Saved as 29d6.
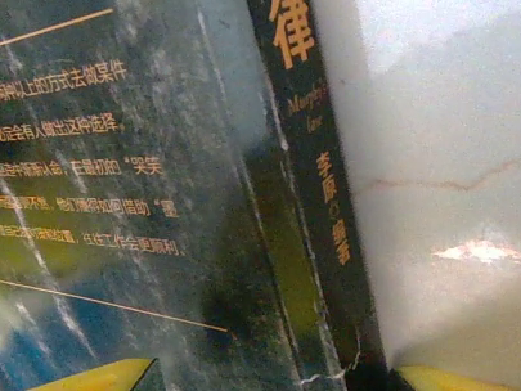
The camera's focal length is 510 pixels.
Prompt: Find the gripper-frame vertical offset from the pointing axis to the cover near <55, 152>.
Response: 40 millimeters up.

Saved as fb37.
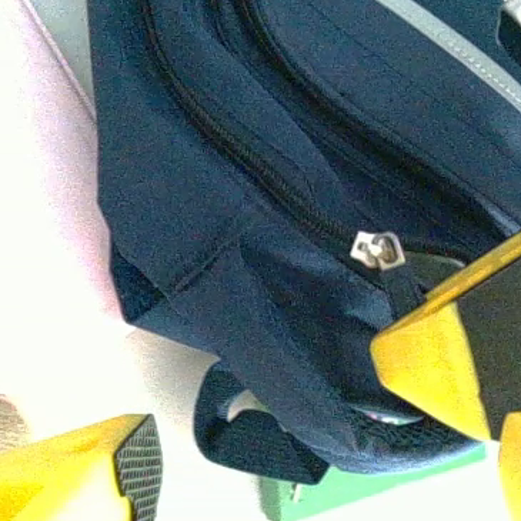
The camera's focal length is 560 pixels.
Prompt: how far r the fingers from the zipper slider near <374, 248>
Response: 92 millimeters.

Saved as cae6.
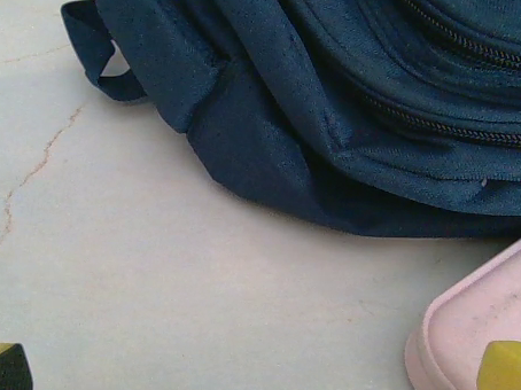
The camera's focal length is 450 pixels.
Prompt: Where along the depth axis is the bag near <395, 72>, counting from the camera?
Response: 141 millimeters.

